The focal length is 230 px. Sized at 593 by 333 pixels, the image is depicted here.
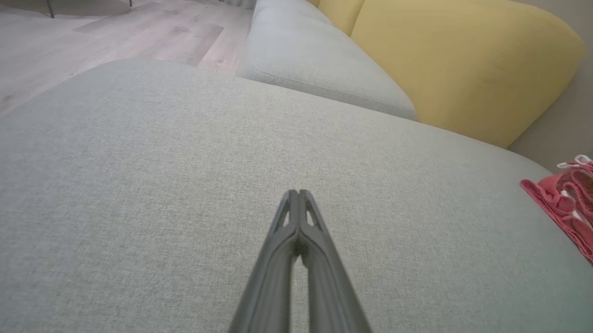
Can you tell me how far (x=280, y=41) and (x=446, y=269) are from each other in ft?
2.496

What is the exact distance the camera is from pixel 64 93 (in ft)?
0.895

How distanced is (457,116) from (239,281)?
0.760 m

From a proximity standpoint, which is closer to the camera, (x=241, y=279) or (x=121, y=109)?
(x=241, y=279)

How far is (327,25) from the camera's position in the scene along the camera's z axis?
1.323 metres

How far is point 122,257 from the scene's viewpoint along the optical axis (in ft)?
0.501

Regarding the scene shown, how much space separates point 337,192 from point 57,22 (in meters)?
1.972

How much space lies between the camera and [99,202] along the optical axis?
0.574 feet

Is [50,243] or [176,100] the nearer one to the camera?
[50,243]

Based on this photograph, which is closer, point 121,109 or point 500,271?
point 500,271

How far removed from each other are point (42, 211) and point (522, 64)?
3.000 feet

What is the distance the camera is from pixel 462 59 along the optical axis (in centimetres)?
65.2

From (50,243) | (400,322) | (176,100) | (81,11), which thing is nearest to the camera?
(50,243)

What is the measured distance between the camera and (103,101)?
27.3 cm

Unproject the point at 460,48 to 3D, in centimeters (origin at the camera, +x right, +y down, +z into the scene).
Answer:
(48.0, -34.7, 66.6)

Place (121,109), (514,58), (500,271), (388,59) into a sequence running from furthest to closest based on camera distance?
(388,59)
(514,58)
(121,109)
(500,271)

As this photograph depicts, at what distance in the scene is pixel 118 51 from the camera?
119.9 centimetres

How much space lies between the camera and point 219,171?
22.7 centimetres

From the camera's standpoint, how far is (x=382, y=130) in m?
0.393

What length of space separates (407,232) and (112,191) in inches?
10.90

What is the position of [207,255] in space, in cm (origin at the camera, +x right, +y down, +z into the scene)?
(-6.7, 6.7, 16.9)

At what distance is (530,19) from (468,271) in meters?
0.692

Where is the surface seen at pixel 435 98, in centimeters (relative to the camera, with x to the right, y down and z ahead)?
(44.0, -21.6, 72.4)
